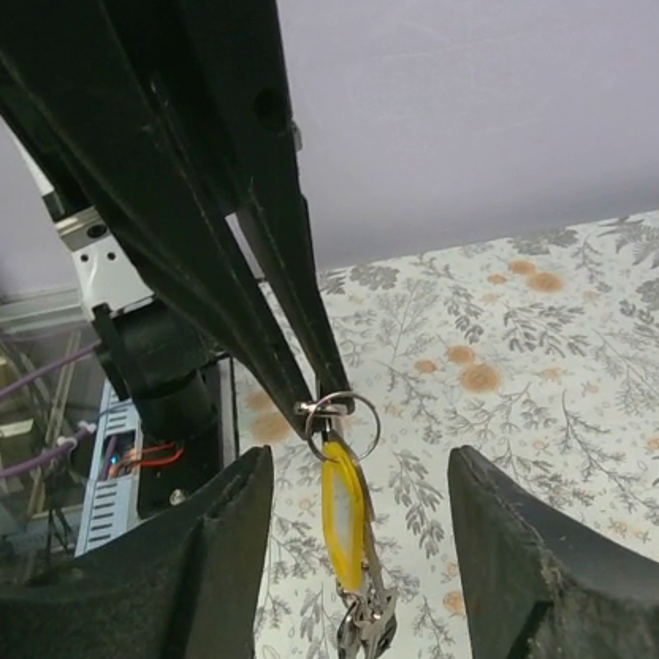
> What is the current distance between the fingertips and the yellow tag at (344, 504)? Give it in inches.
~0.5 inches
